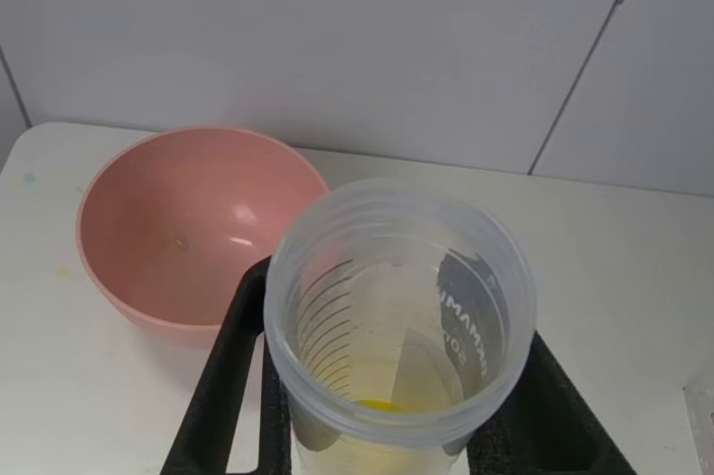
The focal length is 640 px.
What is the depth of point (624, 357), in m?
0.438
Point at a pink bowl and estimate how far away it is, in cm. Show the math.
Pixel: (193, 202)
Edge pixels: (116, 308), (250, 131)
Apparent size = √((250 - 116)² + (308 - 131)²) = 222 px
True size ≈ 14.0 cm
Distance from the camera = focal length · true size / apparent size = 640 · 14.0 / 222 = 40.4 cm
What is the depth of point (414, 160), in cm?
50.7
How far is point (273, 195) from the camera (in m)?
0.426
